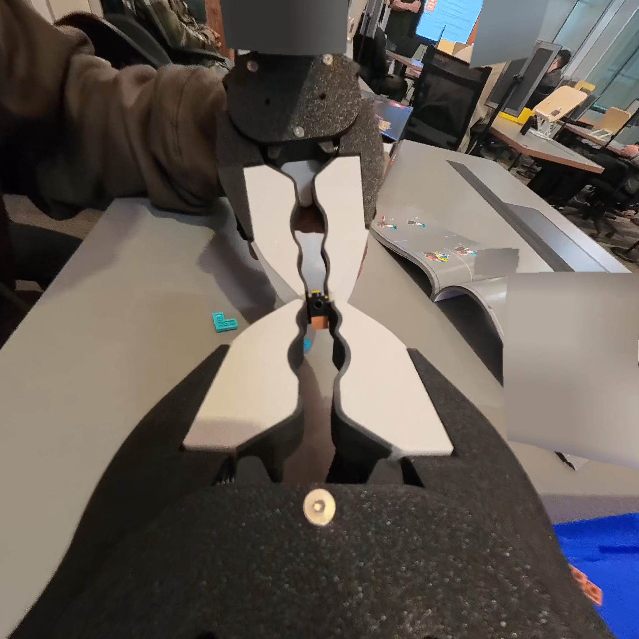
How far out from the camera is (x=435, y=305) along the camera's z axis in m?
0.280

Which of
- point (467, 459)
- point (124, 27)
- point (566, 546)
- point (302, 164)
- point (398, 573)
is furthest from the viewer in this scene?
point (124, 27)

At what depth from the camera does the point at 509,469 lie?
61 millimetres

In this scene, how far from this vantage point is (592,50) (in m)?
4.699

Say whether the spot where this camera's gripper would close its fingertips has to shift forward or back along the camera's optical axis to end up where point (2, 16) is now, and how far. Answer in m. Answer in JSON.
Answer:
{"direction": "forward", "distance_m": 0.040}

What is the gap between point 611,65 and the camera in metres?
4.558

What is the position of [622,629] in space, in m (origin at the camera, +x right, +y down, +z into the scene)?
(0.157, 0.161, 0.139)

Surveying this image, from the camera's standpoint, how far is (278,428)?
0.223ft

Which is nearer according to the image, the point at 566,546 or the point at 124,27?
the point at 566,546

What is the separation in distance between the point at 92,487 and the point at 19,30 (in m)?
0.316

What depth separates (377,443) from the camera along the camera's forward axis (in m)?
0.065

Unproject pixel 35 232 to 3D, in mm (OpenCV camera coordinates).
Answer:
(-353, -108, 333)

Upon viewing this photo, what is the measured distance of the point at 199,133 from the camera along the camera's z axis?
0.729 ft

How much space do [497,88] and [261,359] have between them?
2.322 m

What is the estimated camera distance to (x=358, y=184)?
0.149 metres

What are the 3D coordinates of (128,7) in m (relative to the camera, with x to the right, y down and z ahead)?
(-0.832, -1.357, 1.166)

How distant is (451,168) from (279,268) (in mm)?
627

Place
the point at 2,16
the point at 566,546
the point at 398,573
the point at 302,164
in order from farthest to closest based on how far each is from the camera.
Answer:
the point at 2,16
the point at 302,164
the point at 566,546
the point at 398,573

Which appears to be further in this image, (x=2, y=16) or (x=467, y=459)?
(x=2, y=16)

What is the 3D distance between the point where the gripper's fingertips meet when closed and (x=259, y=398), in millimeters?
77

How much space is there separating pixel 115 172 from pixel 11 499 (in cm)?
26.1

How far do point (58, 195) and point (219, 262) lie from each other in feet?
0.580

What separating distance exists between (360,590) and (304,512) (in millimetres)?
14

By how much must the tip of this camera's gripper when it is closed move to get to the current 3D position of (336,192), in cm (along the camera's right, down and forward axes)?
(1.0, -6.3, 0.5)

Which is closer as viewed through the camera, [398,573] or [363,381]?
[398,573]

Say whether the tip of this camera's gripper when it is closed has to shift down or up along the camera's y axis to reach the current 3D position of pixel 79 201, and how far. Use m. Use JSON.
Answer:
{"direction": "up", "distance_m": 0.110}

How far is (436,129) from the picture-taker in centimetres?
192.4
